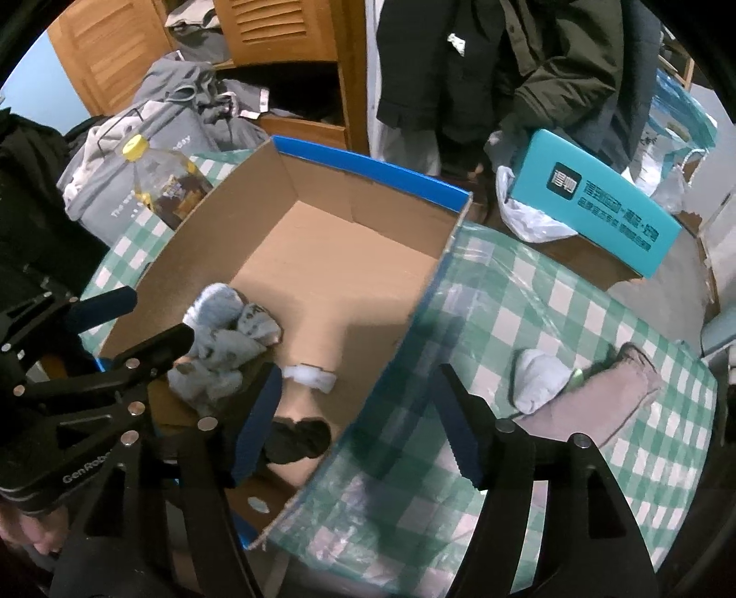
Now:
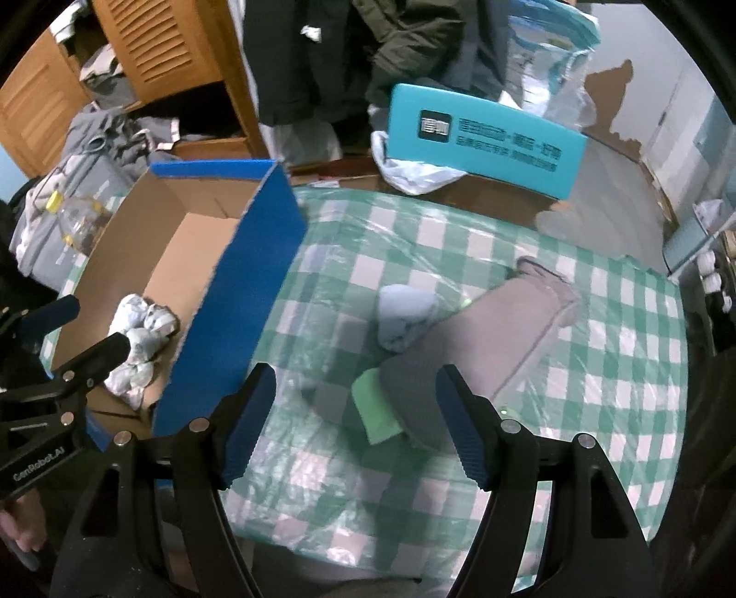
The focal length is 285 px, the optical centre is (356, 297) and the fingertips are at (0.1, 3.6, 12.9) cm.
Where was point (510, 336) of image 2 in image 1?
[613, 414]
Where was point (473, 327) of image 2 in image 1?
[592, 403]
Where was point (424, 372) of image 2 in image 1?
[551, 436]
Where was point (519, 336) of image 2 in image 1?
[618, 414]
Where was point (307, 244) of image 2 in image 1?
[451, 280]
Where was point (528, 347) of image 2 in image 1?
[619, 424]
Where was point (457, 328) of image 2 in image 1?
[582, 401]
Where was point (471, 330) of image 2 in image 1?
[591, 405]
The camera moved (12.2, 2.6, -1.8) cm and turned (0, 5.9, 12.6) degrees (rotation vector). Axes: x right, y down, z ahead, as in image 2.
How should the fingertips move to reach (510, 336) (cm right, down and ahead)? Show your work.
In image 1: (613, 414)
Lens distortion: too large to triangulate
Depth ~ 21.8 cm
Right of the camera ~ 13.3 cm
Down from the camera ~ 3.3 cm
Offset = (right, down, depth) - fingertips = (13.3, 3.3, 21.8) - (0.1, 3.6, 12.9) = (13.2, -0.3, 8.9) cm
Between the fingers? no
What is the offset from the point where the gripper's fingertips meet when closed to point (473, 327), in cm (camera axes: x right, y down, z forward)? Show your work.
In image 1: (592, 403)
Lens distortion: too large to triangulate
Depth ~ 22.6 cm
Right of the camera ~ 9.9 cm
Down from the camera ~ 2.5 cm
Offset = (right, down, depth) - fingertips = (9.9, 2.5, 22.6) - (0.1, 3.6, 12.9) = (9.8, -1.1, 9.7) cm
Between the fingers? no
